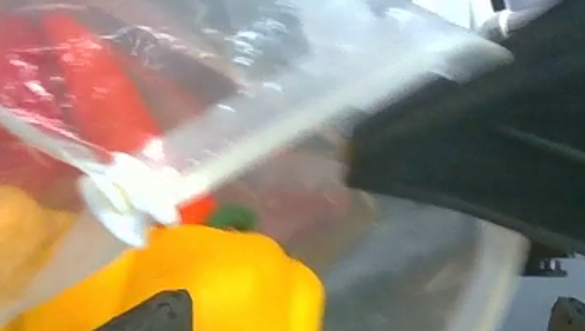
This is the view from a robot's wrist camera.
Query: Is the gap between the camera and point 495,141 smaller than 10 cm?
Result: no
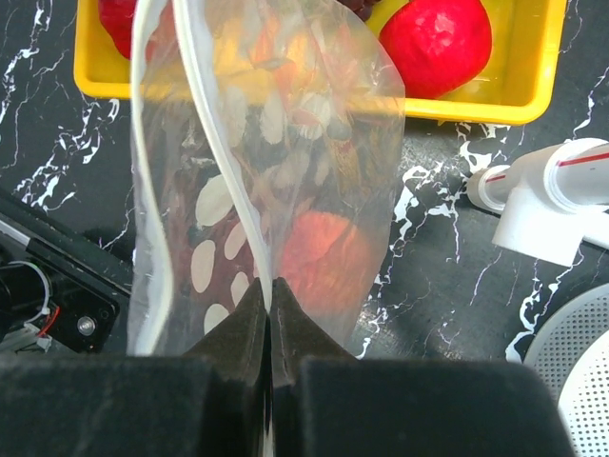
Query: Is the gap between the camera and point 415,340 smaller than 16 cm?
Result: no
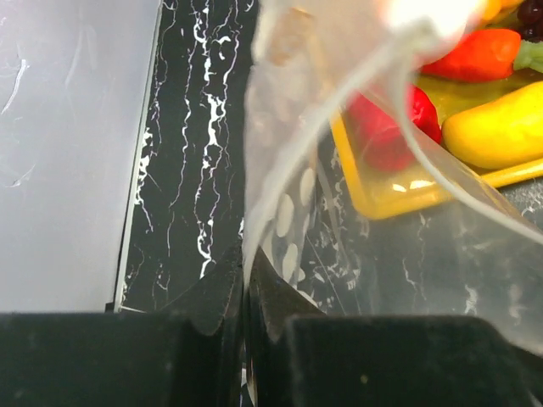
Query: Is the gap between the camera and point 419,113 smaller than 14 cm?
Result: no
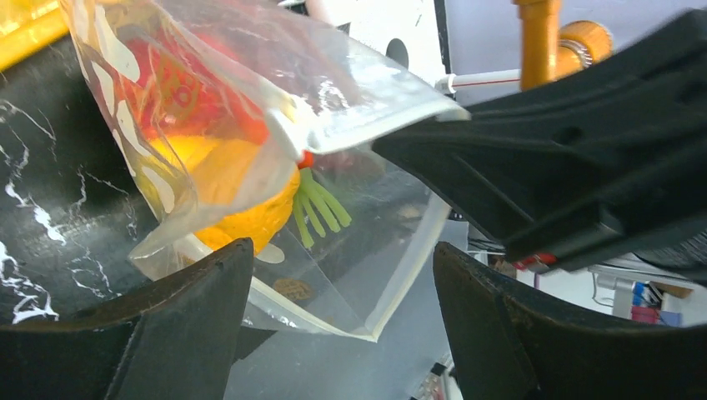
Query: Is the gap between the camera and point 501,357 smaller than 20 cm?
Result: yes
